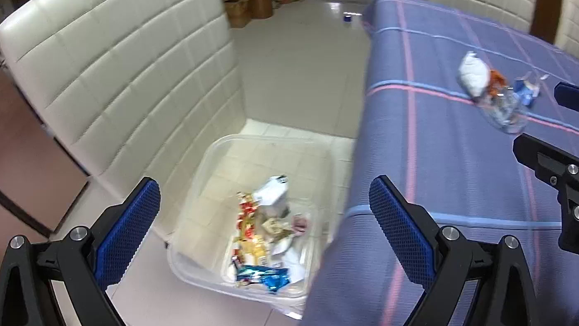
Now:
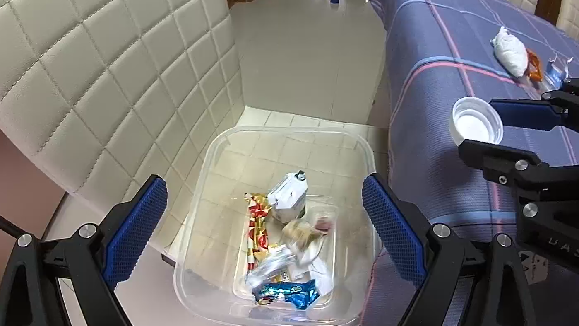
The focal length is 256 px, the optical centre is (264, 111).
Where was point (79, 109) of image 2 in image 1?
[107, 114]
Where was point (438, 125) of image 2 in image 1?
[372, 139]
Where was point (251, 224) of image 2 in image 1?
[240, 217]
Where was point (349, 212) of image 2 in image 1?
[326, 214]
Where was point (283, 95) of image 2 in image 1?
[291, 110]
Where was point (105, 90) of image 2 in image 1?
[127, 101]
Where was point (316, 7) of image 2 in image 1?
[328, 25]
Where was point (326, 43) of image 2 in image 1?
[336, 61]
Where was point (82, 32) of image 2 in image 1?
[111, 56]
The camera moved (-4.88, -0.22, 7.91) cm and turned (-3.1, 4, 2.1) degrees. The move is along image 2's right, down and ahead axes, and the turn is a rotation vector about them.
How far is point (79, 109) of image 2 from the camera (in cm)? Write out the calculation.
In image 1: (107, 114)
Lens distortion: too large to triangulate
Depth ~ 21.1 cm
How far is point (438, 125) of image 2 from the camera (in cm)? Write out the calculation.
In image 1: (372, 139)
Lens distortion: too large to triangulate
Depth ~ 17.5 cm
